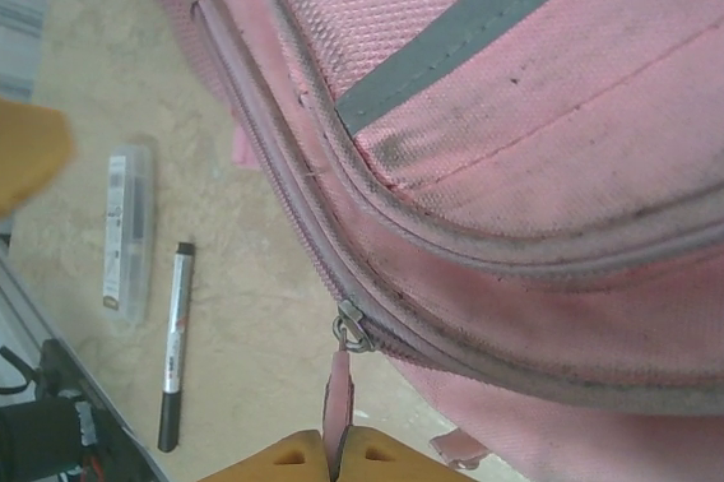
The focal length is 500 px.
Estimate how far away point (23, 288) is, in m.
0.537
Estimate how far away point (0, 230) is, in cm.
58.6
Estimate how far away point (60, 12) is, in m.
0.461
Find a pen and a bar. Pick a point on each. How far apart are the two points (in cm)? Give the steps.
Pen: at (173, 347), depth ≈ 33.0 cm
Bar: at (128, 233), depth ≈ 34.8 cm
Difference across the image ≈ 8.6 cm
Depth difference = 34.8 - 33.0 = 1.8 cm
Straight-line distance = √(difference across the image² + depth difference²) = √(8.6² + 1.8²) = 8.8 cm
